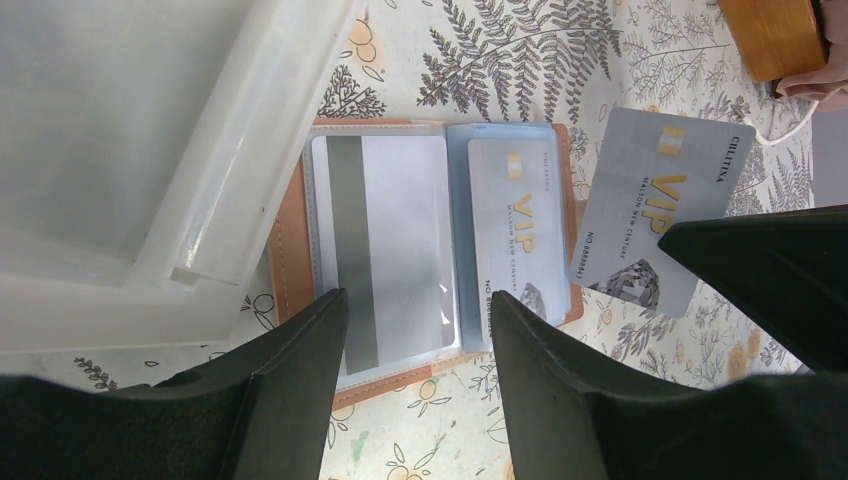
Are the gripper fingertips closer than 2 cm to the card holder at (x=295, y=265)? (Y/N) N
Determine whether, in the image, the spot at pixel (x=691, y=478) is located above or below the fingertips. below
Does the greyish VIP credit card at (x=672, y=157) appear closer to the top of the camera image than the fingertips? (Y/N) Y
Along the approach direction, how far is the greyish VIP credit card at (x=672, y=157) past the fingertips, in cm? 5.9 cm
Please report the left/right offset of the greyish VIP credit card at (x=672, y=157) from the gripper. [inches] right by 4.1 in
